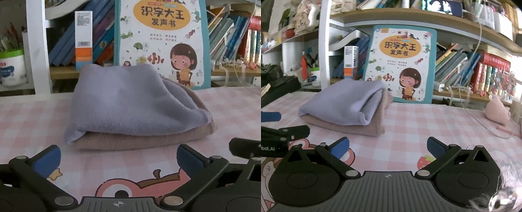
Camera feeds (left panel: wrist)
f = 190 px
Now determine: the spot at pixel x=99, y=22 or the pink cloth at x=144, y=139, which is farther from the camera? the spot at pixel x=99, y=22
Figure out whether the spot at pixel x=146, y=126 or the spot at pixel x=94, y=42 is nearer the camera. the spot at pixel x=146, y=126
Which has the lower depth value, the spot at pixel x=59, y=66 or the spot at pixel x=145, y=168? the spot at pixel x=145, y=168
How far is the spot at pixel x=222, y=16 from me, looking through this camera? 49.6 cm
